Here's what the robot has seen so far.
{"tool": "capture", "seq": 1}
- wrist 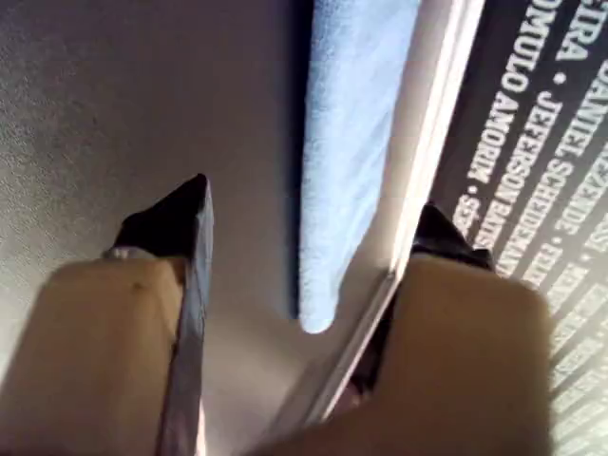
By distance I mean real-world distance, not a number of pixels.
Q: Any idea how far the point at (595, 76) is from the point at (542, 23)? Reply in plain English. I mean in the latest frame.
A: Somewhere around 0.080 meters.
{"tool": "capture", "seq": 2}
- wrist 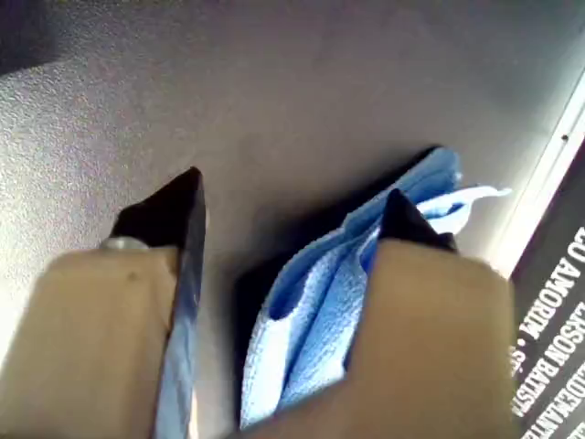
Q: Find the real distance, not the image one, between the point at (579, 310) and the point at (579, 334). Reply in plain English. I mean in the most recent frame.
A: I'd say 0.038 meters.
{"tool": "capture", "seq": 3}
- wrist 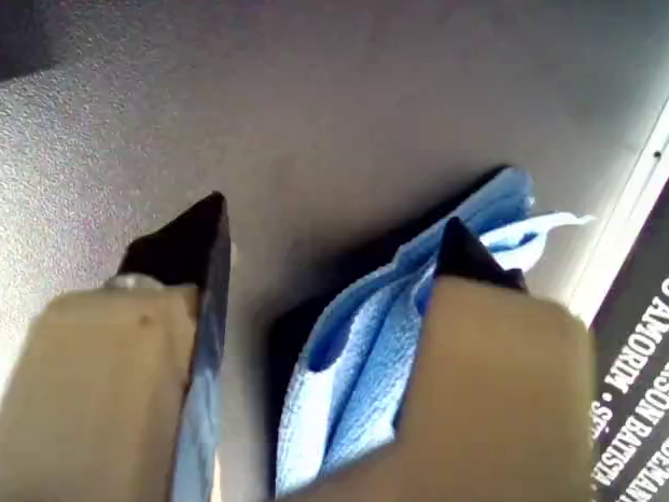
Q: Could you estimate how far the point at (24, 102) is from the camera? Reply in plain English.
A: It's 0.085 meters away.
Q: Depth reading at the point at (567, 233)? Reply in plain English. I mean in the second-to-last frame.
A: Looks like 0.579 meters.
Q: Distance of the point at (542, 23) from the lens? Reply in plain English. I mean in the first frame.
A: Depth: 0.512 meters.
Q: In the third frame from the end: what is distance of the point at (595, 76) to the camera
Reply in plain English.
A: Roughly 0.522 meters.
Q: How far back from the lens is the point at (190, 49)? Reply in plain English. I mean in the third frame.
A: Around 0.099 meters.
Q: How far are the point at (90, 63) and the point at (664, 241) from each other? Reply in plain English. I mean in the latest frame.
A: They're about 0.615 meters apart.
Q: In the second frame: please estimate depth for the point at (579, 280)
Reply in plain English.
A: Roughly 0.596 meters from the viewpoint.
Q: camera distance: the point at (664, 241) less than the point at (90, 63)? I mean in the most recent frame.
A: No
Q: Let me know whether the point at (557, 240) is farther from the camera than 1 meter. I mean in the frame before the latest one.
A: No
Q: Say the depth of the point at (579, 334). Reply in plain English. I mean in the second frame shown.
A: Maybe 0.630 meters.
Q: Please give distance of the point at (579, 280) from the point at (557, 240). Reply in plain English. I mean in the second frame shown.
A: My estimate is 0.059 meters.
